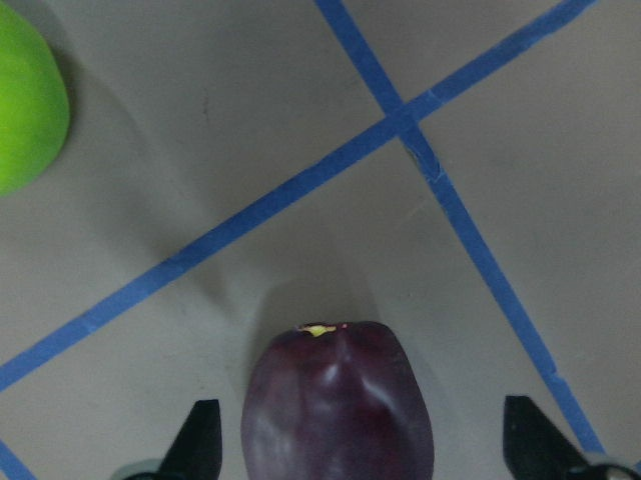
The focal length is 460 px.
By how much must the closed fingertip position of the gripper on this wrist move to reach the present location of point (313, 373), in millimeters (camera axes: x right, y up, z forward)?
(-16, 6, 21)

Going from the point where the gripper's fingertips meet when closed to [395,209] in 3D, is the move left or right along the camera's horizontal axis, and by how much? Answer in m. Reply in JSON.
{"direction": "right", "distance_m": 0.020}

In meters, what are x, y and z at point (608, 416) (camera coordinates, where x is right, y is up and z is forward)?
(0.151, -0.092, 0.244)

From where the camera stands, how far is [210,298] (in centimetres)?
20.9

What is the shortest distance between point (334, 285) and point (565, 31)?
154 millimetres

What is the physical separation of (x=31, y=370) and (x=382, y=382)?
15.5 centimetres

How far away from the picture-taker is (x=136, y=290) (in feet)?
0.673

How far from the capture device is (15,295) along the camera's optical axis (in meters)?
0.199

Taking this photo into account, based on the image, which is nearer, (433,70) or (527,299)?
(433,70)

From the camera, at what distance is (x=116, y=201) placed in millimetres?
197

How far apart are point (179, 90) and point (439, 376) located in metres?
0.178

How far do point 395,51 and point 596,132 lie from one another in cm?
10.2

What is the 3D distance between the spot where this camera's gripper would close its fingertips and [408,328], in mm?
70

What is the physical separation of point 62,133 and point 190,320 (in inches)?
3.65

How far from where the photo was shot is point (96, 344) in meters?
0.207

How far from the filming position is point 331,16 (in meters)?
0.194

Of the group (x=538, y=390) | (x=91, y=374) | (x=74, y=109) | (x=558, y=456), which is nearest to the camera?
(x=558, y=456)

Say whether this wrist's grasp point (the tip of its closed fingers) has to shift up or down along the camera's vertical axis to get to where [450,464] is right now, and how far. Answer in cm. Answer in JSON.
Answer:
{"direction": "down", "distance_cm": 5.7}

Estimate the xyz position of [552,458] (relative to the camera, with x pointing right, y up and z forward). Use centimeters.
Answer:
(5.6, -5.3, 11.3)

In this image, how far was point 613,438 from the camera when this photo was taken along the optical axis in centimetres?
24.7

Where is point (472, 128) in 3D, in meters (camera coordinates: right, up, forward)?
(0.067, 0.051, 0.209)

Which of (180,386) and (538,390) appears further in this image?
(538,390)

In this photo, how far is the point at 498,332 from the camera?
228mm

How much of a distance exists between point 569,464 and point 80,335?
192mm

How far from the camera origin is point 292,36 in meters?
0.194

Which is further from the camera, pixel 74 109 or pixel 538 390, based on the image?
pixel 538 390

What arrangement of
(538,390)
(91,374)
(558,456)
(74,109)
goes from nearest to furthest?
(558,456) → (74,109) → (91,374) → (538,390)
